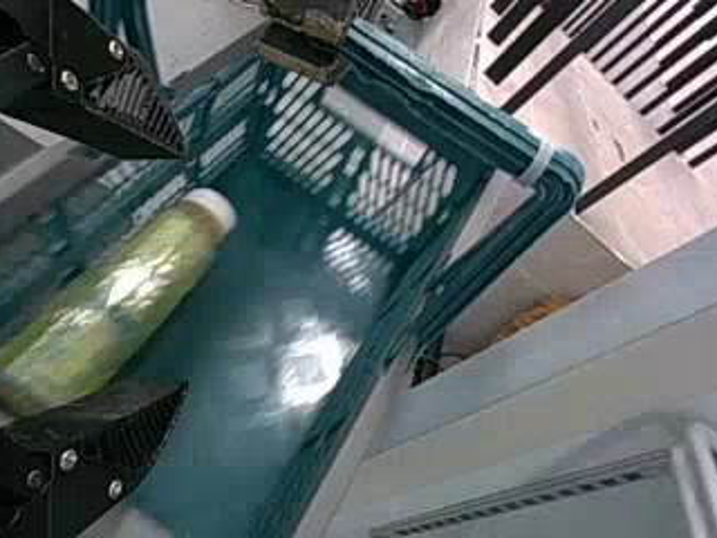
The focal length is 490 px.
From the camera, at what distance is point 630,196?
4.526 ft

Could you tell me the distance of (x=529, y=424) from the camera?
26.5cm

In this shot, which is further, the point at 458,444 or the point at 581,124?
the point at 581,124

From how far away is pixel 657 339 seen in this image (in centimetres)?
20.8

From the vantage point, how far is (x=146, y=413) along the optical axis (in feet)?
0.477

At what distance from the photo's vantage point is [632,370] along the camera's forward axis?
0.729ft

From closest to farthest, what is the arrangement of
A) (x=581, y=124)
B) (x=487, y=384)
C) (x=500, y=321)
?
1. (x=487, y=384)
2. (x=500, y=321)
3. (x=581, y=124)

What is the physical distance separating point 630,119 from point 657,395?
2.192 m

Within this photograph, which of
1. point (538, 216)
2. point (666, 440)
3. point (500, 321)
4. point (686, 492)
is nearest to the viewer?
point (538, 216)

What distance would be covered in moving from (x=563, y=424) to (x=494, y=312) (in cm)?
101.5

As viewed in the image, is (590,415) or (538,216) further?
(590,415)

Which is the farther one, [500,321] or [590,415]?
[500,321]

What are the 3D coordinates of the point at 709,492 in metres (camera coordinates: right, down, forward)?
(0.136, 0.087, 0.189)

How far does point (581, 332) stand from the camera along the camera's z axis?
239 mm

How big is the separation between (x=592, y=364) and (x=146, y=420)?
0.191m

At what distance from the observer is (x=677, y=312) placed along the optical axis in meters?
0.199

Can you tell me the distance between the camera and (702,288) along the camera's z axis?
197 mm

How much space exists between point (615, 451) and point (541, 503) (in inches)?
3.09

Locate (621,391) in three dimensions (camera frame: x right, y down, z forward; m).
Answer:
(0.125, 0.058, 0.231)

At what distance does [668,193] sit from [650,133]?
25.54 inches

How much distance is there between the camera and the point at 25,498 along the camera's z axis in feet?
0.341

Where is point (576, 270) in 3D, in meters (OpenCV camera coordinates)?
(0.496, 0.002, 1.110)

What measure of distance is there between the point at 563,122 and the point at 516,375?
1302 mm
